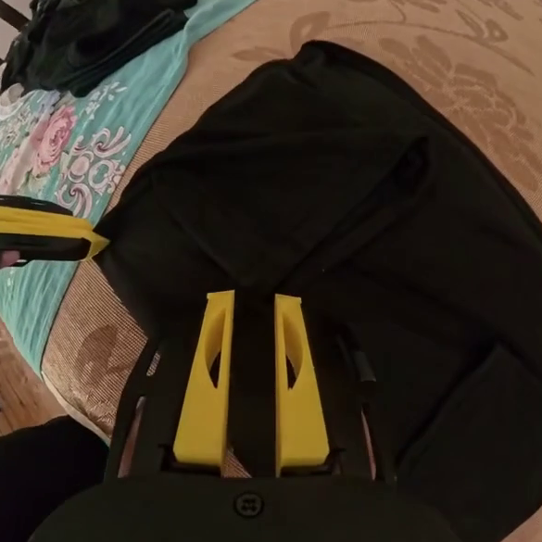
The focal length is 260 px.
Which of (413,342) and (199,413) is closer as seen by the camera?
(199,413)

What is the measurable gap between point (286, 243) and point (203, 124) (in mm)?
129

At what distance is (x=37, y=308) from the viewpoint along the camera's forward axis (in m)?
0.214

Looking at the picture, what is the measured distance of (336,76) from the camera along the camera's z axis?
0.196 m

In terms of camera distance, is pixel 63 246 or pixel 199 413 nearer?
pixel 199 413

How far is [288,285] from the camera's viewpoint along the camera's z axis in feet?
0.546

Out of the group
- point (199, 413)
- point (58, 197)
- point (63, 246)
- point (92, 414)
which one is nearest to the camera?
point (199, 413)

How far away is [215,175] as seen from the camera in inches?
7.56

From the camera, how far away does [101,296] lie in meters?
0.202

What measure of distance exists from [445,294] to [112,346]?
26.2cm

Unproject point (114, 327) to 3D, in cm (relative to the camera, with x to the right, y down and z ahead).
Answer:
(-13.5, 4.6, 19.4)

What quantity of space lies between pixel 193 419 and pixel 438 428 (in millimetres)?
172

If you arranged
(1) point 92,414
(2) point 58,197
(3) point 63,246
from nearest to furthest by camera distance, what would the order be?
1. (3) point 63,246
2. (1) point 92,414
3. (2) point 58,197

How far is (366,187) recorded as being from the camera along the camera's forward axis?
17.0 centimetres

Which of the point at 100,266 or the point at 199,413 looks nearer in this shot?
the point at 199,413

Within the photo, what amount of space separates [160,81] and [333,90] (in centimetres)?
19.4

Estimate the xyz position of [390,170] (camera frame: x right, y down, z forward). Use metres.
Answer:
(0.085, -0.072, 0.170)

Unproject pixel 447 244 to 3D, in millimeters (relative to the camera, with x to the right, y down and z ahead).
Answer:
(122, -21, 158)

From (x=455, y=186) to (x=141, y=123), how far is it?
11.72 inches

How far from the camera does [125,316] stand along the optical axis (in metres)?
0.194

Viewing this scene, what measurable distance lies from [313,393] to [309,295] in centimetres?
9.5

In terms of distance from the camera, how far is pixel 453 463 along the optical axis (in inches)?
5.11

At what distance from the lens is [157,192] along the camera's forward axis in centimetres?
19.4
